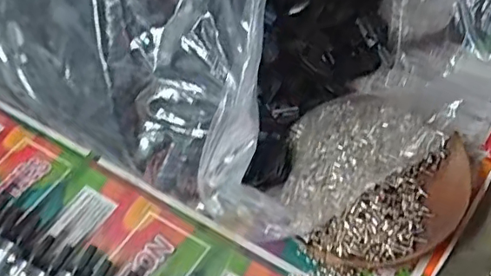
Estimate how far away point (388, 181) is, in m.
0.30
